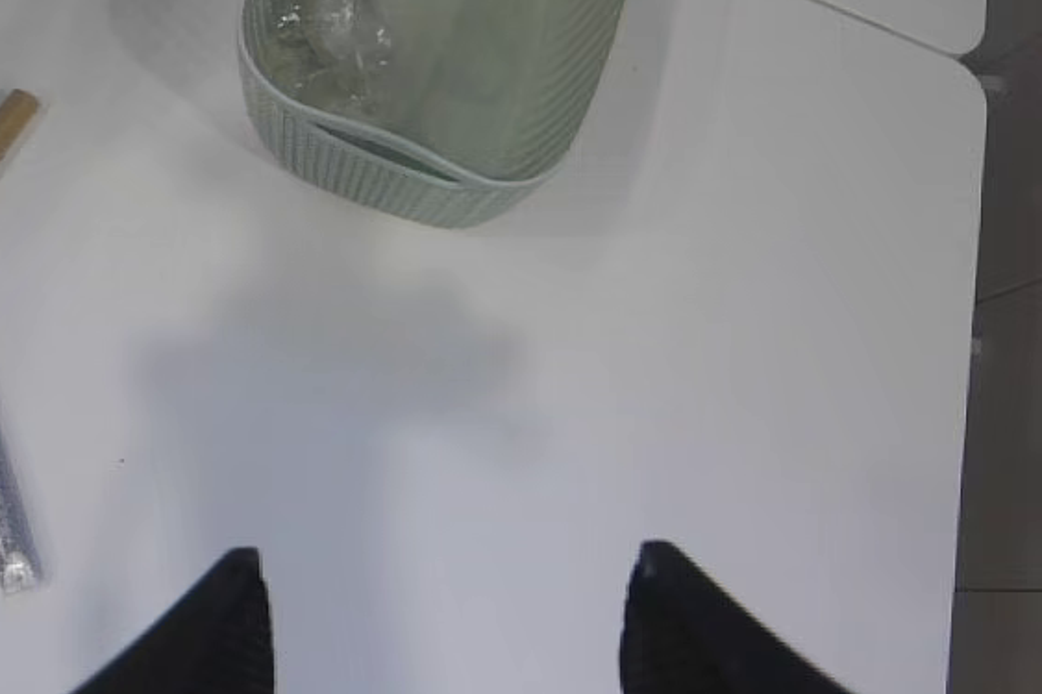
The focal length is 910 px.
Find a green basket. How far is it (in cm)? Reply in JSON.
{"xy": [434, 82], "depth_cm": 46.7}
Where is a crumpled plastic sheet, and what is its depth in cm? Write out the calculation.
Location: (322, 26)
Opposite edges: (274, 45), (391, 45)
Apparent span = 391 - 274 = 117 px
True span ~ 5.5 cm
Depth = focal length * true span / apparent span = 910 * 5.5 / 117 = 42.8 cm
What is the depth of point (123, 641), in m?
0.386
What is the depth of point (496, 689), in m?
0.421
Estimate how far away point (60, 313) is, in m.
0.408
